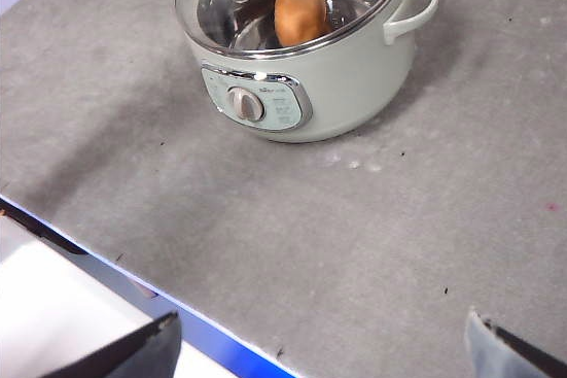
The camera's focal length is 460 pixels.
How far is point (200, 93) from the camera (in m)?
0.607
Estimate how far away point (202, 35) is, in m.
0.469
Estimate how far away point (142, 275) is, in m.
0.485
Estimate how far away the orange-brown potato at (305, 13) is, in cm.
49.5
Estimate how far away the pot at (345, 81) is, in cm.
48.6
